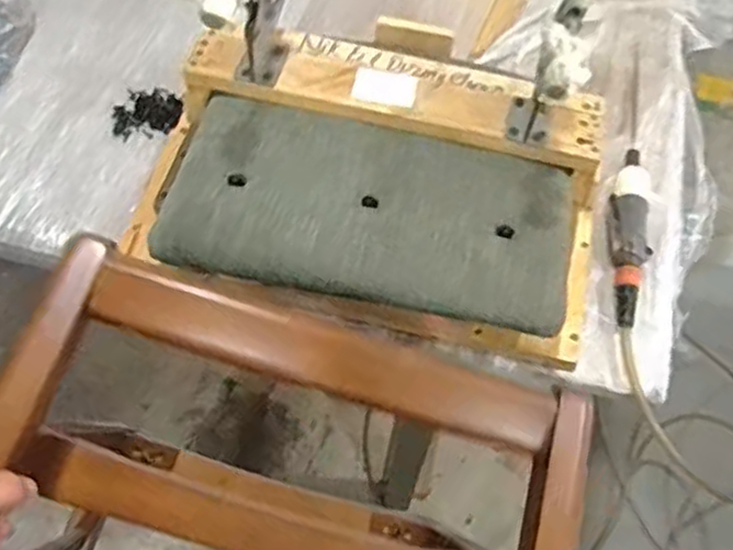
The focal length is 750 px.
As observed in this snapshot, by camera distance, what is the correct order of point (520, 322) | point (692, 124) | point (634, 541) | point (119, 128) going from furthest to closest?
1. point (634, 541)
2. point (692, 124)
3. point (119, 128)
4. point (520, 322)

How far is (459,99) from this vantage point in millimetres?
883

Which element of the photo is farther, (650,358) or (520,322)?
(650,358)

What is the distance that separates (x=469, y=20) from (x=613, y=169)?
33.7cm

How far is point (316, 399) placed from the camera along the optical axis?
1576 mm

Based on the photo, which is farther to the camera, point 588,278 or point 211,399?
point 211,399

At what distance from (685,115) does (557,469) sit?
0.68 meters

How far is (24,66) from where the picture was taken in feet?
3.33

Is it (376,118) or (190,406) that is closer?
(376,118)

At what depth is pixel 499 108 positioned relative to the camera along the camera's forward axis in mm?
879

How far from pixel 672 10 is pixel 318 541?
952mm

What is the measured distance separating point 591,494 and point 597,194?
755 mm

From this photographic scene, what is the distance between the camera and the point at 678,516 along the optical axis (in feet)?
4.73

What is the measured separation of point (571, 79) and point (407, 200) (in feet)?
0.71

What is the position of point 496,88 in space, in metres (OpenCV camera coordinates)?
(0.157, -0.225, 0.902)

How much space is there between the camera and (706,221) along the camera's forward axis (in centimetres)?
102.4

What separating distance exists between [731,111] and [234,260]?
1744 mm

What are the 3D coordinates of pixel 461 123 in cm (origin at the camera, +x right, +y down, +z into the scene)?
(11.0, -17.5, 86.3)

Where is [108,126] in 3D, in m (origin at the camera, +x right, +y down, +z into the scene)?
(-0.332, -0.190, 0.963)

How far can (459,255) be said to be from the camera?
77.4 cm

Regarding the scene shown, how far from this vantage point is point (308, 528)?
0.64 meters

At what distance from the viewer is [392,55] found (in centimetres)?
91.7

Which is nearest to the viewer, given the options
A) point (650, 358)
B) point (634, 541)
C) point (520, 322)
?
point (520, 322)
